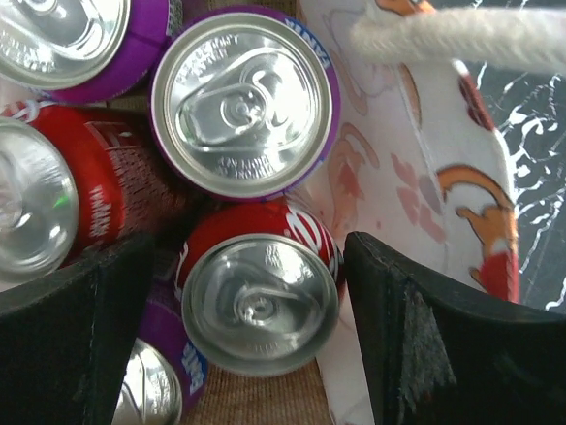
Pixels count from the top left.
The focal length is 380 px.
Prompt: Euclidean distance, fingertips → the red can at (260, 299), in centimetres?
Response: 2.8 centimetres.

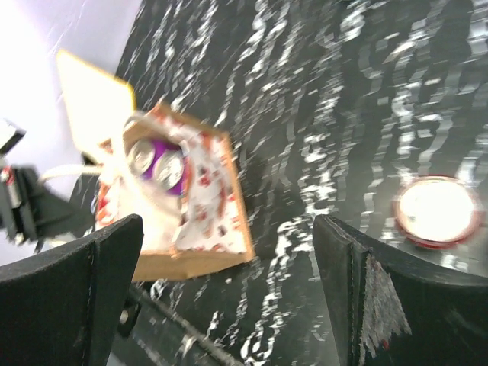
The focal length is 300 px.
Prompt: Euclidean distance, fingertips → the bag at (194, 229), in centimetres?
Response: 22.0 centimetres.

